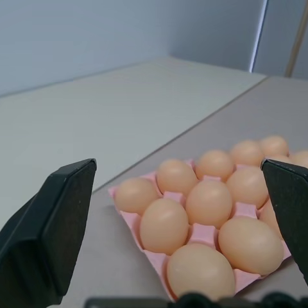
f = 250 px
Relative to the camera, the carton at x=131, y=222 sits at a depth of one hundred ninety-seven millimetres.
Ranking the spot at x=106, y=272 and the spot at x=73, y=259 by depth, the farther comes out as the spot at x=106, y=272.
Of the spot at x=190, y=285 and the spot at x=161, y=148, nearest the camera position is the spot at x=190, y=285.
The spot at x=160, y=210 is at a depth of one hundred eighty-nine millimetres.
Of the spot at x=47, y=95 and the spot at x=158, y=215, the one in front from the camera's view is the spot at x=158, y=215.
